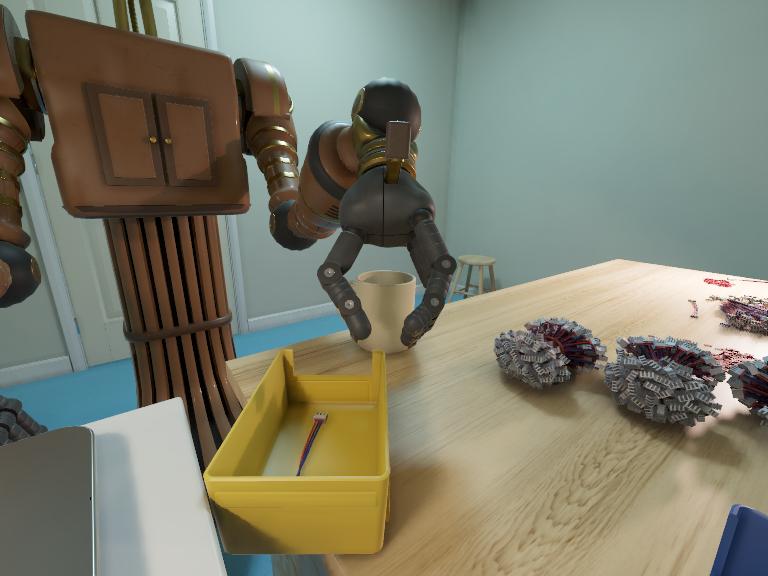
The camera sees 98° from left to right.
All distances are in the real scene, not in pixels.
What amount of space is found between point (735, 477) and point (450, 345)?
11.09 inches

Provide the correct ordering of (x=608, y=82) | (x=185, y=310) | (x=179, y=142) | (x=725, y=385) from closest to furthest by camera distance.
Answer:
(x=725, y=385), (x=179, y=142), (x=185, y=310), (x=608, y=82)

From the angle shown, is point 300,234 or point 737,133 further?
point 737,133

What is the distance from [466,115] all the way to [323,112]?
1282 millimetres

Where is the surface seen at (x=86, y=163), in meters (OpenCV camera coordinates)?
(-0.525, -0.220, 0.589)

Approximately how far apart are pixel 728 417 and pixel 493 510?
0.278 meters

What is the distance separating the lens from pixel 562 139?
2.253 metres

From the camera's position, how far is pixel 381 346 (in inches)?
16.92

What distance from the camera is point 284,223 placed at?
1.996 ft

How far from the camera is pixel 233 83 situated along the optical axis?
689mm

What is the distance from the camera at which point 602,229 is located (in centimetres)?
214.4

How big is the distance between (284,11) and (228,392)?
220.2cm

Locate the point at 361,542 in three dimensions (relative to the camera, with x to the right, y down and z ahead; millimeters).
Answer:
(-13, 146, 191)

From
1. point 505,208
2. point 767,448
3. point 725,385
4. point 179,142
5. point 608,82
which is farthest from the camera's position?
point 505,208

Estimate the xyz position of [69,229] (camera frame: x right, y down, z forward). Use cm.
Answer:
(-155.9, -29.0, 165.5)

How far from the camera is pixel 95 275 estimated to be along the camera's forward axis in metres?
1.762

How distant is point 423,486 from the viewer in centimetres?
24.3

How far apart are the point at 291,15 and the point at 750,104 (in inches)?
96.35

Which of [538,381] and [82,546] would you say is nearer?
[82,546]

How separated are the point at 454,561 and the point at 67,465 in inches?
8.50

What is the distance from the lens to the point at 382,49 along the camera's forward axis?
7.897 feet

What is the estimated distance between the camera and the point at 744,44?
1.552 m

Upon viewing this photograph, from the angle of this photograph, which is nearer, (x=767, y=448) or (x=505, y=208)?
(x=767, y=448)
